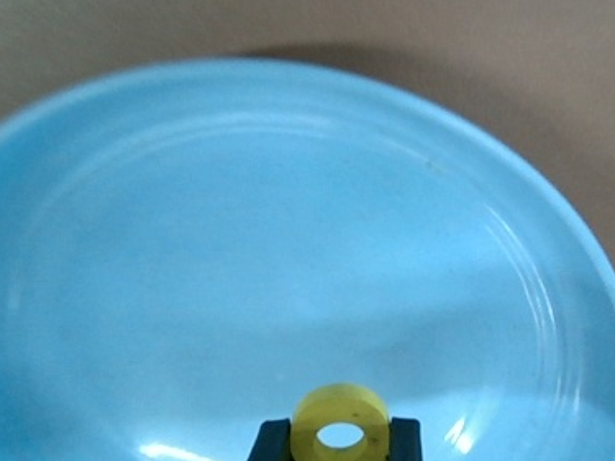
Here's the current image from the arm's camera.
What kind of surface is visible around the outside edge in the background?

It is a plain brown surface.

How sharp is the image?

Somewhat blurry and soft.

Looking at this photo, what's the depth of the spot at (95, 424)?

about 20.7 cm

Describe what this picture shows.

A yellow ring-shaped object with a hole in it is held between two dark gripper fingers above a light blue plate on a brown surface.

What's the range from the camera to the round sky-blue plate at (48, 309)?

about 19.0 cm

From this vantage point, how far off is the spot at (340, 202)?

about 16.5 cm

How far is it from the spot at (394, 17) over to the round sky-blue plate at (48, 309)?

about 12.6 cm

